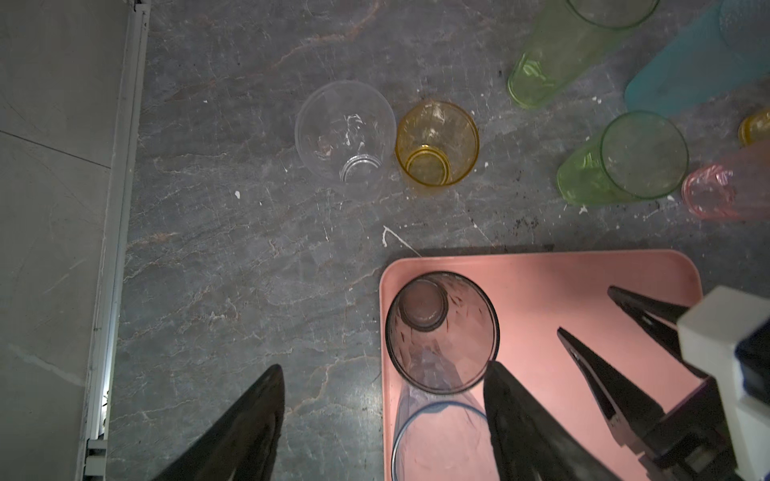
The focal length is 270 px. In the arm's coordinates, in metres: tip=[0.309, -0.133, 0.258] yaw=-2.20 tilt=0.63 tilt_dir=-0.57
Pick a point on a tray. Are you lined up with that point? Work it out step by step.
Tray: at (546, 291)
Going straight down, the gripper lands at: (389, 306)
Error right in the picture ≈ 0.194 m
Error up in the picture ≈ 0.016 m
Picture right, in the arm's axes = (cos(yaw), sin(yaw)) = (cos(-2.20), sin(-2.20)) = (-0.589, -0.808)
Picture up, in the arm's axes = (-sin(yaw), cos(yaw)) = (0.808, -0.589)
Move = error right · picture right + error up · picture up = 0.194 · (-0.589, -0.808) + 0.016 · (0.808, -0.589) = (-0.101, -0.166) m
Goal = tip + move = (0.309, -0.133) + (-0.101, -0.166) = (0.208, -0.299) m
Length of the move = √((-0.101)² + (-0.166)²) = 0.194 m
Lined up (within 0.02 m)? 0.194 ≥ 0.02, so no
